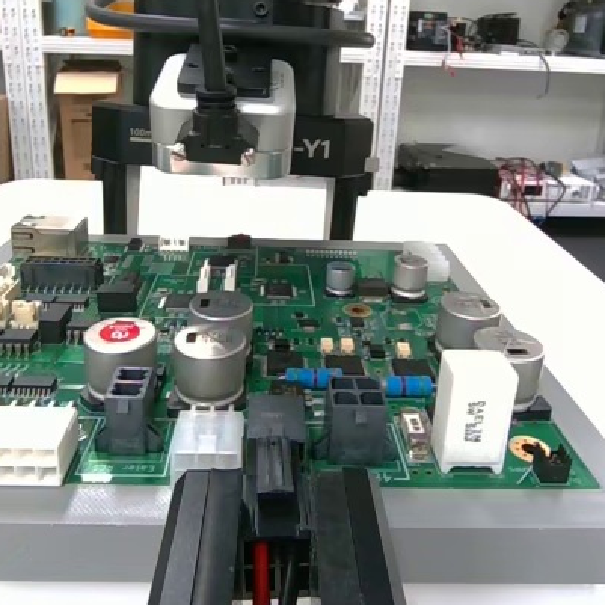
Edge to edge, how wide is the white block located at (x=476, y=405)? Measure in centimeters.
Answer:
Maybe 2 cm.
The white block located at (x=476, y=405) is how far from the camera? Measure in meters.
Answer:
Approximately 0.14 m.
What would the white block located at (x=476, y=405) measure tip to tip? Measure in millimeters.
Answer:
28 mm or so.
